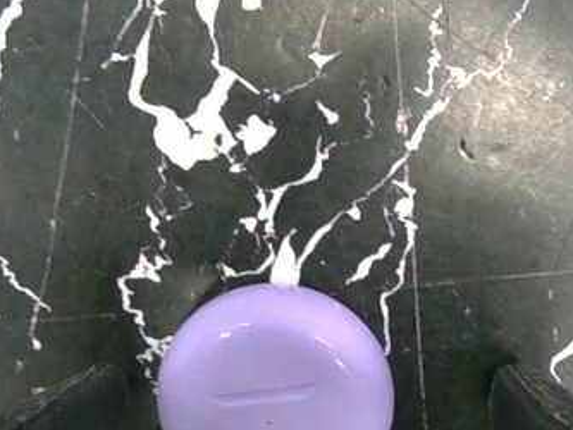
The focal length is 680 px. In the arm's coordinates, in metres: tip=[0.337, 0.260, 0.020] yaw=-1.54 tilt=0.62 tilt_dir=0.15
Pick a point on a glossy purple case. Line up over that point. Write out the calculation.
Glossy purple case: at (274, 396)
Spot straight below the gripper: (306, 378)
Error right in the picture ≈ -0.005 m
Error up in the picture ≈ 0.002 m
Picture right, in the arm's axes = (cos(yaw), sin(yaw)) = (cos(-1.54), sin(-1.54)) = (0.031, -1.000)
Picture up, in the arm's axes = (-sin(yaw), cos(yaw)) = (1.000, 0.031)
Move = error right * picture right + error up * picture up = -0.005 * (0.031, -1.000) + 0.002 * (1.000, 0.031) = (0.002, 0.005) m
New position = tip + move = (0.337, 0.260) + (0.002, 0.005) = (0.339, 0.265) m
Length of the move = sqrt(0.002^2 + 0.005^2) = 0.005 m
Lined up to begin with (within 0.02 m)? 0.005 < 0.02, so yes
